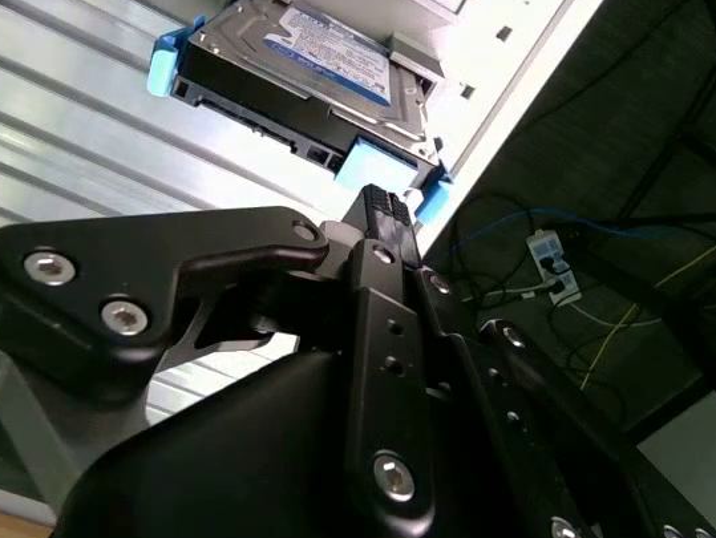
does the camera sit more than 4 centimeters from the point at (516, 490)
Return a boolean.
True
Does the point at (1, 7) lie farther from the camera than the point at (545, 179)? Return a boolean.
False
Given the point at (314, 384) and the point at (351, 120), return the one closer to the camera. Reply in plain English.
Depth-wise, of the point at (314, 384) and the point at (351, 120), the nearer is the point at (314, 384).
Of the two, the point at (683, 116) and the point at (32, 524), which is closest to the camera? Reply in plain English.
For the point at (683, 116) versus the point at (32, 524), closer to the camera is the point at (32, 524).
